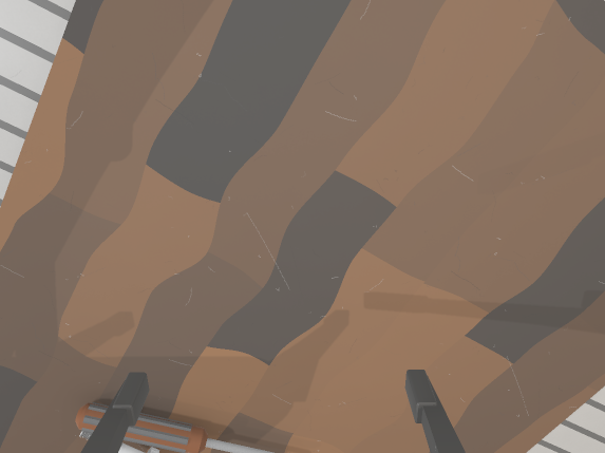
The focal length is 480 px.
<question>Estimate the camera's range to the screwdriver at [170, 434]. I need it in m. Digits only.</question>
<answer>0.263</answer>
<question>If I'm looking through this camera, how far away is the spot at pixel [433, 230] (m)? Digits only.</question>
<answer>0.223</answer>
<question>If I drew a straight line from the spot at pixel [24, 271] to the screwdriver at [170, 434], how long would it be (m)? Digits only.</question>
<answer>0.115</answer>
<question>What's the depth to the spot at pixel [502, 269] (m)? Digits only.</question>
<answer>0.231</answer>
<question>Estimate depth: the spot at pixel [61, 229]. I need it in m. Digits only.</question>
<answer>0.224</answer>
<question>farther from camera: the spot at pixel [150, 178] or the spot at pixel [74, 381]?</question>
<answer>spot at pixel [74, 381]</answer>
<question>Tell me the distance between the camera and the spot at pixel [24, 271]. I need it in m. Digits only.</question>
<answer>0.234</answer>
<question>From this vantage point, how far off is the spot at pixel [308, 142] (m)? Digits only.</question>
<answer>0.206</answer>
